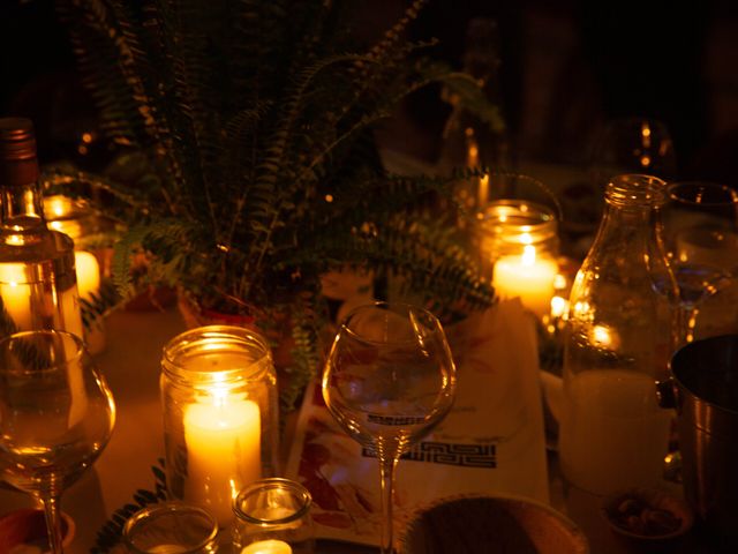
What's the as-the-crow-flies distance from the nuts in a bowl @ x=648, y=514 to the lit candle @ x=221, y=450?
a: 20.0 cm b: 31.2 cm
b
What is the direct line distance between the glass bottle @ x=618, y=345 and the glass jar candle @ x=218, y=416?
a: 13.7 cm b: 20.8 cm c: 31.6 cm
c
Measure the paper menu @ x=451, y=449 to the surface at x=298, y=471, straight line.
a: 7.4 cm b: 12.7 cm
b
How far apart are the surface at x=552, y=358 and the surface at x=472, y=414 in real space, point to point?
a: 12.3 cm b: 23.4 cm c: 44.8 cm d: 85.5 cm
a
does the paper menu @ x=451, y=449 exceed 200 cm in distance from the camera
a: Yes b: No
b
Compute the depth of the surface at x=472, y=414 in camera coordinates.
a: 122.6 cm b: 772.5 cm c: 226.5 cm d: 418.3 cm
a
